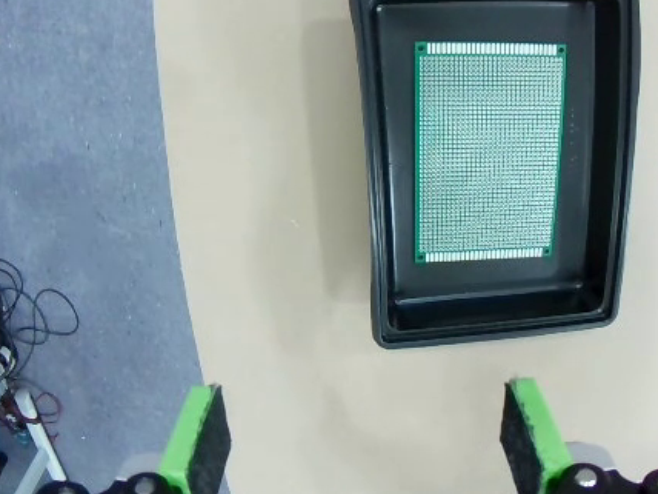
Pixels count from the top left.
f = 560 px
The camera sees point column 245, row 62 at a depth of 26.7 cm.
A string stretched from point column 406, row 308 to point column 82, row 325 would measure 131.3 cm.
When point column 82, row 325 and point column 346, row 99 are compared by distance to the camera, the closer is point column 346, row 99.
